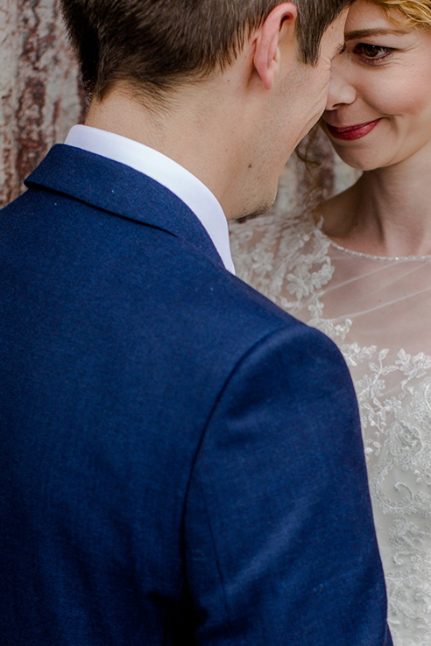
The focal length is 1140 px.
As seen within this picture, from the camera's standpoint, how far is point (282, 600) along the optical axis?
1002 millimetres

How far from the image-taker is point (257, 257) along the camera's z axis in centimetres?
201

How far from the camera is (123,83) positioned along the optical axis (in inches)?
48.2

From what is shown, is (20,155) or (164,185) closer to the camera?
(164,185)

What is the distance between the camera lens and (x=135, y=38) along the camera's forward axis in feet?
3.95

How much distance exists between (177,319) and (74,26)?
425 millimetres

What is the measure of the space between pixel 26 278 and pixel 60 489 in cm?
22

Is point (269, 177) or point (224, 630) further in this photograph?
point (269, 177)

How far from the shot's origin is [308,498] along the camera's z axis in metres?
1.02

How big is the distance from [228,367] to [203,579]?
19 cm

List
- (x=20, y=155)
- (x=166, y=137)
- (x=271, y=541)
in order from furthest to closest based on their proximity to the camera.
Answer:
(x=20, y=155) > (x=166, y=137) > (x=271, y=541)

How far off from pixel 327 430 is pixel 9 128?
3.81 ft

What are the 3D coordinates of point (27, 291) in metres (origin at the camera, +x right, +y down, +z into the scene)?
(-0.18, -0.03, 1.13)

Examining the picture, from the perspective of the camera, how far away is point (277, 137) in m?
1.32

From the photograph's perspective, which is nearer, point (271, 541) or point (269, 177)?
point (271, 541)

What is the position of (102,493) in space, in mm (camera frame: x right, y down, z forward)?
(-102, 155, 1037)

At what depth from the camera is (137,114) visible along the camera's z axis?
1220 millimetres

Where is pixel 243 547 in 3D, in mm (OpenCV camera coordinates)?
(25, 198, 998)

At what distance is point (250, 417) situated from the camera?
1.01m

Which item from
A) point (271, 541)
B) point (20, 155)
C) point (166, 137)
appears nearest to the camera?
point (271, 541)

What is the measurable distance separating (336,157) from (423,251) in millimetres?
510

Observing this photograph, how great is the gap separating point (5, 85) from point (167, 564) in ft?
3.97

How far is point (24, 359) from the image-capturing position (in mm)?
1099
